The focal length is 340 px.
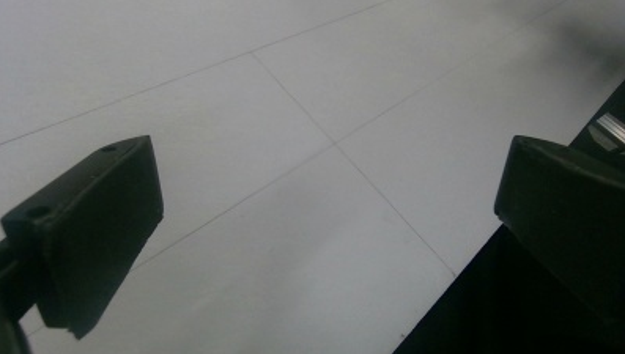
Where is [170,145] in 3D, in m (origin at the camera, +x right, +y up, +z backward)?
(-0.081, 0.018, -0.193)

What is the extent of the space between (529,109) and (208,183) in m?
0.276

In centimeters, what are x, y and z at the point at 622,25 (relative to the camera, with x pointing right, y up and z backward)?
(38.4, 18.7, -42.9)

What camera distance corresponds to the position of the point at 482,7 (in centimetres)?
36.2

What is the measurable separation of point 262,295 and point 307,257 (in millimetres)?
31

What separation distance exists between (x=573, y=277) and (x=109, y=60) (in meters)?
0.247

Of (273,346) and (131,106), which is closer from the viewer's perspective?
(273,346)

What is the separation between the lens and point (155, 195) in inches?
3.25

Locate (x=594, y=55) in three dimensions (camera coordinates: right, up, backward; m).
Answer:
(0.306, 0.132, -0.374)

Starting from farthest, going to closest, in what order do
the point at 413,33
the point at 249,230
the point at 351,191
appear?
1. the point at 413,33
2. the point at 351,191
3. the point at 249,230

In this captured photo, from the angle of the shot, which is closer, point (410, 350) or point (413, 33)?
point (410, 350)

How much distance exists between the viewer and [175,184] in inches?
7.17

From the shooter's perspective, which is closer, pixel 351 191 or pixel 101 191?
pixel 101 191

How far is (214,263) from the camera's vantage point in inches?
6.60

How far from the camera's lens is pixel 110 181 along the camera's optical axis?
2.61 inches

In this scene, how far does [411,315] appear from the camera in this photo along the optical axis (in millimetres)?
181

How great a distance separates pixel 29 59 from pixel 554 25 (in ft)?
1.592

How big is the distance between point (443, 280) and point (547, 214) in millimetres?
135

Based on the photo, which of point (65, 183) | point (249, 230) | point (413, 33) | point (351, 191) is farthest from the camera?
point (413, 33)

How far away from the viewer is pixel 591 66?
1.186 feet

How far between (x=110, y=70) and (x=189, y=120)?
0.060m

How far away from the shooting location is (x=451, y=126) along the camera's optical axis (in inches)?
10.25

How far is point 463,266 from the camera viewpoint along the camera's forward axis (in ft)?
0.668
